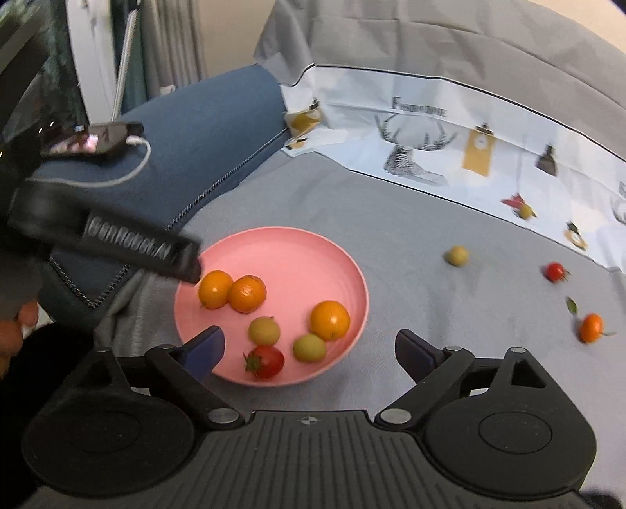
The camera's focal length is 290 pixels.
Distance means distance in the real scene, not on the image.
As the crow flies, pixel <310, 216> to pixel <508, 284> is 29.6 cm.
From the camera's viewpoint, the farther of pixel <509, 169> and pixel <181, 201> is pixel <509, 169>.
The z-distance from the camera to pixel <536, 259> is 35.8 cm.
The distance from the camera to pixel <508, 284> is 32.8 cm.
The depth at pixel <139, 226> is 9.4 cm.
